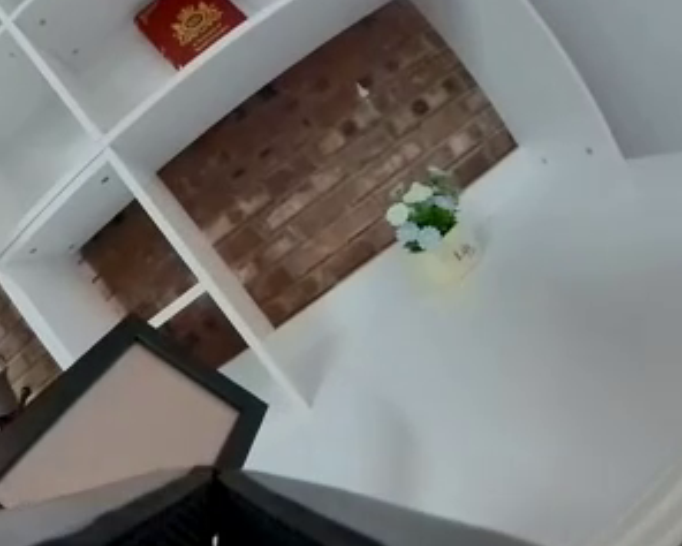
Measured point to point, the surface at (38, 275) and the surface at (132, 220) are twenty-nine centimetres apart.
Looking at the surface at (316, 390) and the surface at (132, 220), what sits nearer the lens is the surface at (316, 390).
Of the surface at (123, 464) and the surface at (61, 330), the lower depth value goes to the surface at (123, 464).
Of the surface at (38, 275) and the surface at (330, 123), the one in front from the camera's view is the surface at (38, 275).
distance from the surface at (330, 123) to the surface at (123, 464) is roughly eighty centimetres
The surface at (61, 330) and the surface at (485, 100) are one hundred eight centimetres apart.
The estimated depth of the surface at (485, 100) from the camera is eighty-eight centimetres.
